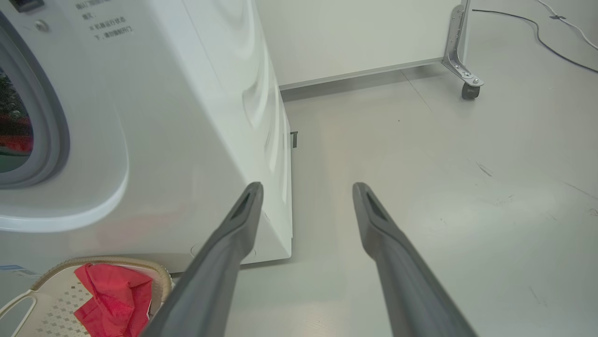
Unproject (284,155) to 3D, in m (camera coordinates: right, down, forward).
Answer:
(-0.034, -0.077, 0.565)

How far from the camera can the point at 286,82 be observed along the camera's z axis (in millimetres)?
773

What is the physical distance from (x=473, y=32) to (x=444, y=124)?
745 millimetres

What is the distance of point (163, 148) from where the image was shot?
0.221 meters

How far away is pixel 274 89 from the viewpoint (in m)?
0.584

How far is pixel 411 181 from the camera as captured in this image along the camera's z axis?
20.17 inches

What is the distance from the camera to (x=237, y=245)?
0.252 ft

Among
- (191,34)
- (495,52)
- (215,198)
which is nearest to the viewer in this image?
(191,34)

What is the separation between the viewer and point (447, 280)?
36.5 centimetres

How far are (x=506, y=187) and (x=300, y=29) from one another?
0.655m

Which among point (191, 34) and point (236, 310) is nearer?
point (191, 34)

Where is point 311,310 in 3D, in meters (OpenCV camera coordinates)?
(0.022, 0.206, 0.378)

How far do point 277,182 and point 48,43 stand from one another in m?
0.319

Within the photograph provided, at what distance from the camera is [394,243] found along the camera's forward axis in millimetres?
76

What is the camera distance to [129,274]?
13.35 inches

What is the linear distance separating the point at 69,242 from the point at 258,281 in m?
0.302

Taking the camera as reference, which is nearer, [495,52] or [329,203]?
[329,203]

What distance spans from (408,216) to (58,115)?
0.530 meters

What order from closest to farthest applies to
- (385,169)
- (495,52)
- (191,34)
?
(191,34) → (385,169) → (495,52)

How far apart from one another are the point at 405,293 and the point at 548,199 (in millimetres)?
571

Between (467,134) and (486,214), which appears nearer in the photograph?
(486,214)

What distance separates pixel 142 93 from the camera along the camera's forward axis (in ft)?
0.592

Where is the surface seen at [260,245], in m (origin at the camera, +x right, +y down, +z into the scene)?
(-0.063, 0.099, 0.378)
